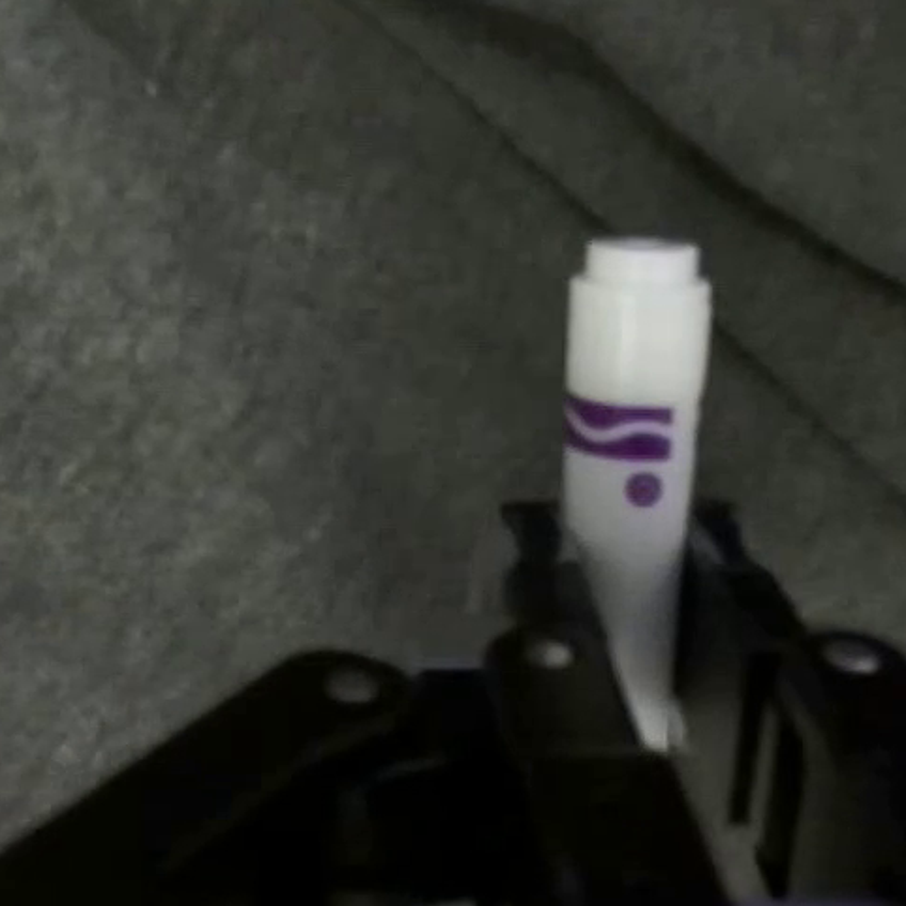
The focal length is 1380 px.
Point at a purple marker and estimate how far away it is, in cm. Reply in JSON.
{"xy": [636, 309], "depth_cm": 14.9}
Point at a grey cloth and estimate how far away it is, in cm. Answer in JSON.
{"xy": [0, 140], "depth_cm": 17.7}
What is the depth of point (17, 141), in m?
0.177
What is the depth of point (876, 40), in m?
0.155
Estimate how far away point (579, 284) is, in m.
0.153
